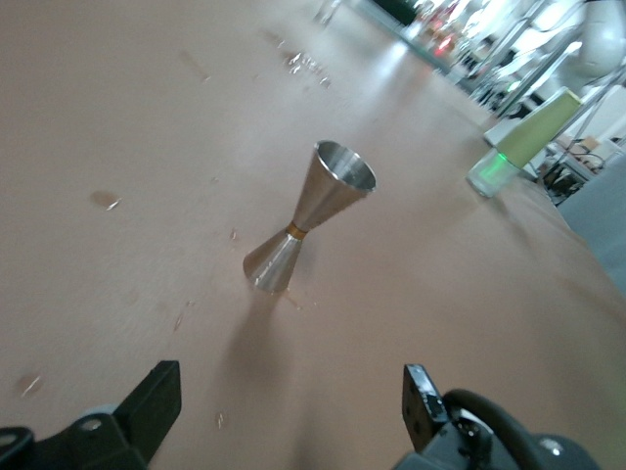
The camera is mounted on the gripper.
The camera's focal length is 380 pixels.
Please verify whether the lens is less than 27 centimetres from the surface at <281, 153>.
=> No
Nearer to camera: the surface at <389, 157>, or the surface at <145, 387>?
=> The surface at <145, 387>
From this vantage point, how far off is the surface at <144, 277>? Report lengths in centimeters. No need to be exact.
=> 25 centimetres
